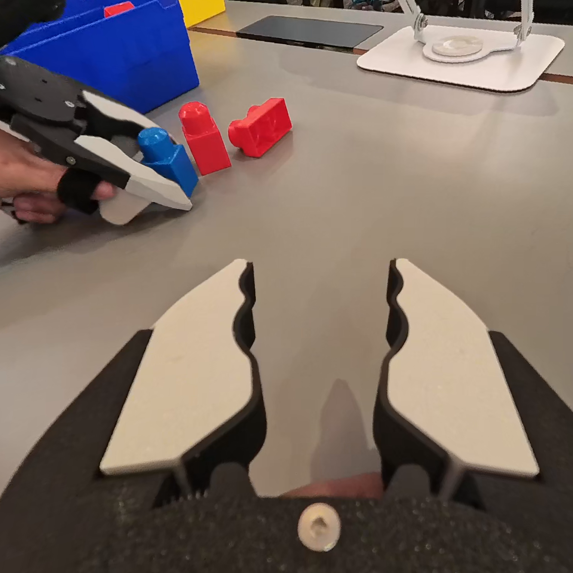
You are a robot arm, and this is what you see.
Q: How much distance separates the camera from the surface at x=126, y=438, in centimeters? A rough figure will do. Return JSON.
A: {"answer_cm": 7}
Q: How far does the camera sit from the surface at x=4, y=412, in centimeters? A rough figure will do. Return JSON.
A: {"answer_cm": 23}
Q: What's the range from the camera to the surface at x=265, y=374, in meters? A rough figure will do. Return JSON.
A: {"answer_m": 0.21}
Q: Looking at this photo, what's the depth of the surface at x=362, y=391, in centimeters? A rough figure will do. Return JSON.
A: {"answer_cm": 19}
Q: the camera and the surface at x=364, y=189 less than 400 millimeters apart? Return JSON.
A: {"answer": true}
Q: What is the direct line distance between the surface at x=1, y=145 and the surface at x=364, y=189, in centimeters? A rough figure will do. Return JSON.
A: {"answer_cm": 28}
